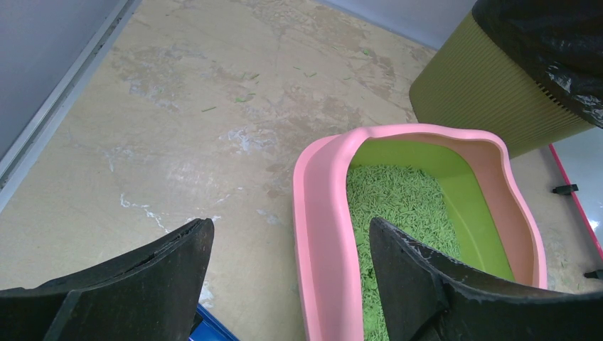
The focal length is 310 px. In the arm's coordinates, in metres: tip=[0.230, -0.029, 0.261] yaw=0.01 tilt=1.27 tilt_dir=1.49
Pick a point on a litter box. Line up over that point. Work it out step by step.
Litter box: at (461, 155)
Where the gripper would land: (242, 276)
Gap right in the picture ≈ 0.265 m
Gap up in the picture ≈ 0.149 m
Picture right, in the arm's axes = (cos(yaw), sin(yaw)) = (cos(0.01), sin(0.01)) = (1.000, 0.010)
Picture up, in the arm's axes = (-sin(yaw), cos(yaw)) = (-0.010, 1.000)
Move = gap right · picture right + gap up · picture up = 0.265 · (1.000, 0.010) + 0.149 · (-0.010, 1.000) = (0.264, 0.152) m
Target = tip + move = (0.230, -0.029) + (0.264, 0.152) = (0.494, 0.123) m
Distance to move = √(0.264² + 0.152²) = 0.305 m
Already lined up (within 0.02 m)? 0.305 ≥ 0.02, so no
